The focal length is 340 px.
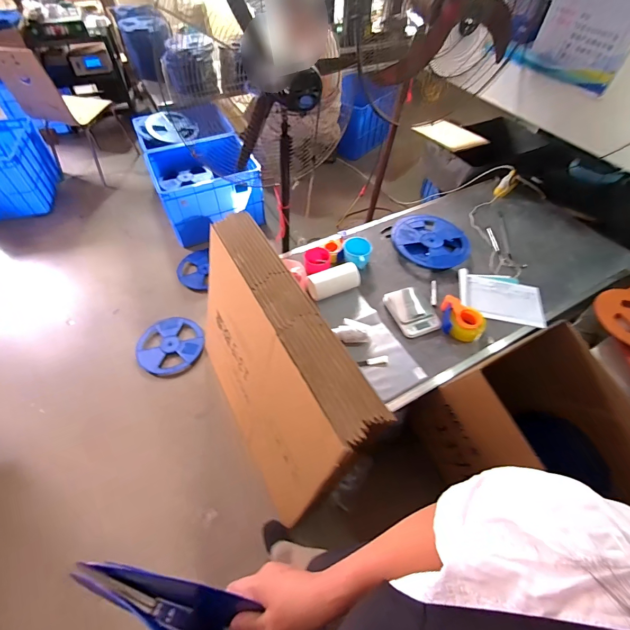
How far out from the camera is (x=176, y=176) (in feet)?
6.32

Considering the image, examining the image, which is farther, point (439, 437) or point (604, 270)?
point (604, 270)

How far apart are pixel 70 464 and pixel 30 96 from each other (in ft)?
6.32

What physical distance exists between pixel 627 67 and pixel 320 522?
1.81 m

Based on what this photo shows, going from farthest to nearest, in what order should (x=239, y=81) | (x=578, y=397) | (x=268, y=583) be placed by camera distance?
(x=239, y=81)
(x=578, y=397)
(x=268, y=583)

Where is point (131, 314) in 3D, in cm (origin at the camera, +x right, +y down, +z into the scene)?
(-89.9, -0.1, 166.5)

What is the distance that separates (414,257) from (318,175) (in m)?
1.12

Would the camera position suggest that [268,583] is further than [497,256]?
No

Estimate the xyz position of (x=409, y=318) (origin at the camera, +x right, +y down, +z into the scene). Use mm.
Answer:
(329, 14, 1185)

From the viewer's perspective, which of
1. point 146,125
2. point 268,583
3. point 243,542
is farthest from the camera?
point 146,125

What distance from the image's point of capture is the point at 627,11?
1.03 metres

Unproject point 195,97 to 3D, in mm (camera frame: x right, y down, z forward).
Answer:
(-808, -1467, 2289)

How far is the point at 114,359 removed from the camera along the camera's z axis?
60.79 inches

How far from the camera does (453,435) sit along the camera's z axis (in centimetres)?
107.8

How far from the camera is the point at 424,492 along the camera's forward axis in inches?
47.99

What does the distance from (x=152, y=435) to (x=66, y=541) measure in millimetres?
427

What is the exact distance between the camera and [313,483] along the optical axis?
100.7 centimetres

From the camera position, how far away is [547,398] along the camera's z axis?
44.85 inches

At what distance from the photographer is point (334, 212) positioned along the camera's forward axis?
231.8 centimetres

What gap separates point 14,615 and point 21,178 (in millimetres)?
2060

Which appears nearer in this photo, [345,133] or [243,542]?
[243,542]

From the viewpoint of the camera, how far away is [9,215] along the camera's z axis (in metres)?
2.00

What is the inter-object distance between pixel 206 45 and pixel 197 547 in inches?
102.33
